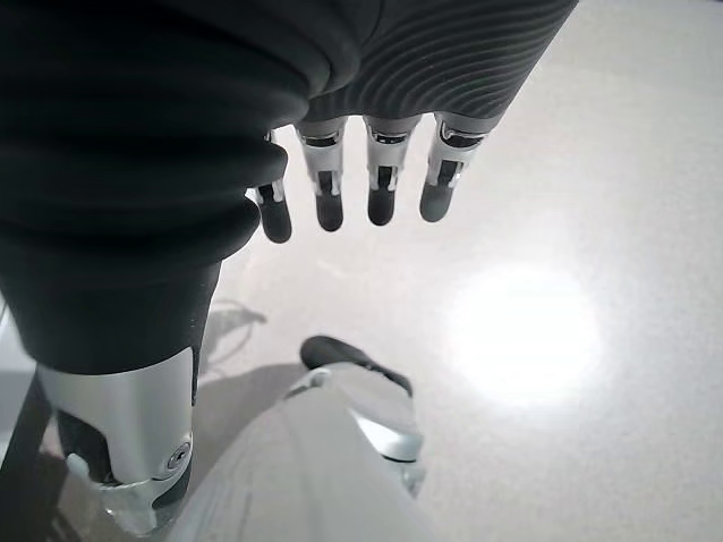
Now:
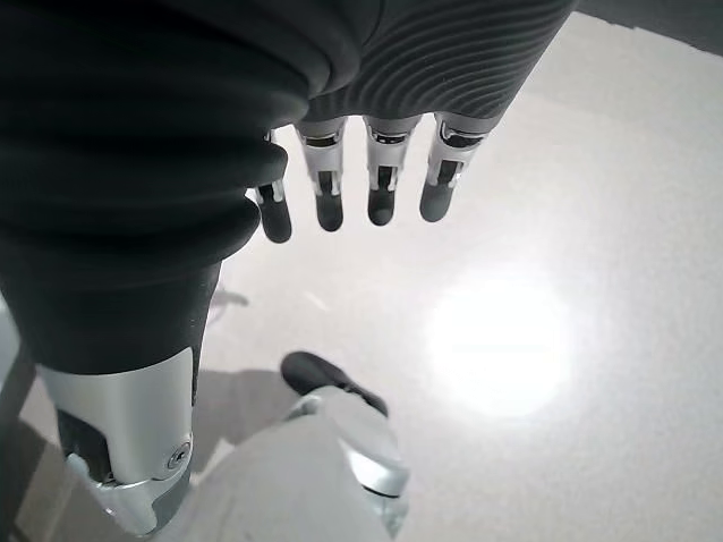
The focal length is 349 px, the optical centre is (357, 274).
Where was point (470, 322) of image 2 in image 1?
[489, 292]
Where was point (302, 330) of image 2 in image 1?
[318, 314]
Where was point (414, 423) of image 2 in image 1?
[439, 400]
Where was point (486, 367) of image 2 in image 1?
[510, 337]
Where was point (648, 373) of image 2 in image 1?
[682, 330]
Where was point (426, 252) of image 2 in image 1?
[437, 225]
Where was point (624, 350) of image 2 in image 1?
[654, 308]
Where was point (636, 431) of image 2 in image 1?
[675, 391]
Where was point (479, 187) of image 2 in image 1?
[485, 154]
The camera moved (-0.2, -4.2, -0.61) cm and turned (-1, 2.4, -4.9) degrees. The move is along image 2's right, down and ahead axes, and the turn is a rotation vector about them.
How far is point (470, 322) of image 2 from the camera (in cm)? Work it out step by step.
In image 1: (489, 292)
Lens distortion: small
With the camera's turn undone = (489, 292) rotated by (1, -2.4, 4.9) degrees = (471, 296)
Disparity in y = 296 - 322 = -26 px
Pixels from centre = 296 - 274 = 22 px
Depth = (focal length * move down - pixels from centre * move ahead) / disparity = (349 * (-4.2) - 22 * (-0.61)) / (-26) = (-1465.8 - (-13.42)) / (-26) = -1452.38 / (-26) = 55.9 cm
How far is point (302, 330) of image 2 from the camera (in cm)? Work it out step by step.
In image 1: (318, 314)
Lens distortion: small
With the camera's turn undone = (318, 314) rotated by (1, -2.4, 4.9) degrees = (300, 304)
Disparity in y = 304 - 330 = -26 px
Pixels from centre = 304 - 274 = 30 px
Depth = (focal length * move down - pixels from centre * move ahead) / disparity = (349 * (-4.2) - 30 * (-0.61)) / (-26) = (-1465.8 - (-18.3)) / (-26) = -1447.5 / (-26) = 55.7 cm
